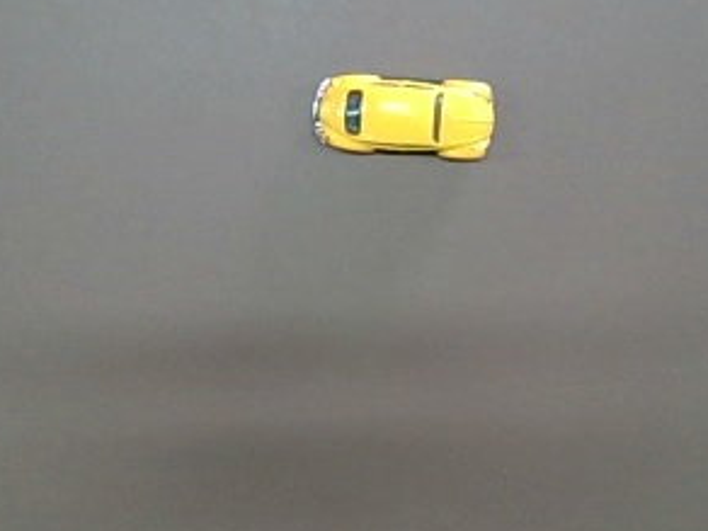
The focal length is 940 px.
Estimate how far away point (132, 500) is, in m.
0.611
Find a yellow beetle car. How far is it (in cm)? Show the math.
Location: (362, 115)
Edge pixels: (313, 110), (492, 122)
Apparent span = √((492 − 313)² + (122 − 110)²) = 179 px
Physical span ≈ 10.8 cm
Distance from the camera = focal length × physical span / apparent span = 940 × 10.8 / 179 = 56.7 cm
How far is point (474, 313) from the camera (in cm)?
60.5
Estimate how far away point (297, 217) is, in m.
0.593
